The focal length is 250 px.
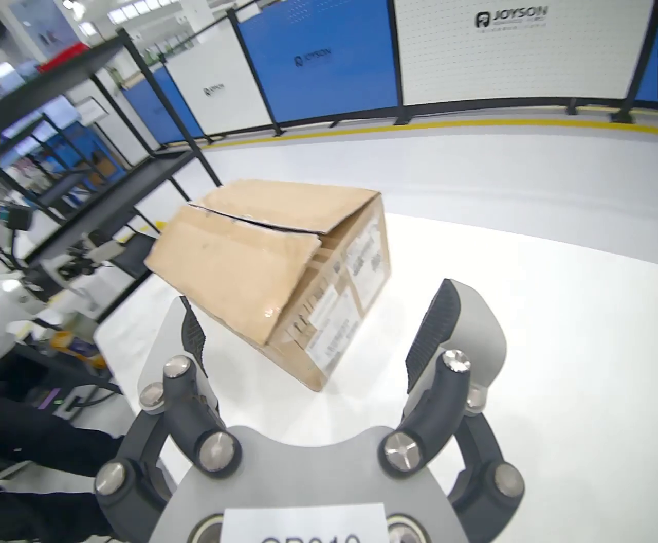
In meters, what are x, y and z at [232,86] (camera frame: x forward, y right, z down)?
(2.634, -0.996, -2.070)

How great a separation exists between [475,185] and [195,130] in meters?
3.598

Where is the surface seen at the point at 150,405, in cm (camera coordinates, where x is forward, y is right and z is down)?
(7.4, -5.2, 4.0)

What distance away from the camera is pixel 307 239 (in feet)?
0.871

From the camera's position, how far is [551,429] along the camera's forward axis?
24.4 cm

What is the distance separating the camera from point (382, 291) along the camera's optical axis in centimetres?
41.5

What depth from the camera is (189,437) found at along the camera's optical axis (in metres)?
0.061

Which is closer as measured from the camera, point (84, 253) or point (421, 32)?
point (84, 253)

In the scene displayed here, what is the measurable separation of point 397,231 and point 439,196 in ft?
3.644

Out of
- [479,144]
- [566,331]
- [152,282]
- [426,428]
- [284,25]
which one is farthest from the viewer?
[284,25]

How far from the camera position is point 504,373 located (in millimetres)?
291

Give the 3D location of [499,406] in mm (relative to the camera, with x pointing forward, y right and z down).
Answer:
(272, 200, 151)

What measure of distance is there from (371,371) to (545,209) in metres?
1.352

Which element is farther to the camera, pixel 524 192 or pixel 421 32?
pixel 421 32

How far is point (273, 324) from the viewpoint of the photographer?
0.232 meters

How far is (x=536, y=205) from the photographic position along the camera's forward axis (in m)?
1.158

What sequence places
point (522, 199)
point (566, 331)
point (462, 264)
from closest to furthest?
1. point (566, 331)
2. point (462, 264)
3. point (522, 199)

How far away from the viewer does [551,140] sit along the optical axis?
1.397 meters

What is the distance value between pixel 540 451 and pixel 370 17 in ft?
8.366

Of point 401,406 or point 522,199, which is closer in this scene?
point 401,406

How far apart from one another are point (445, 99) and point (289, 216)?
88.61 inches

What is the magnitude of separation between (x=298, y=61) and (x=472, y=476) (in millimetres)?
2975

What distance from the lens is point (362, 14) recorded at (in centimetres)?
170.1
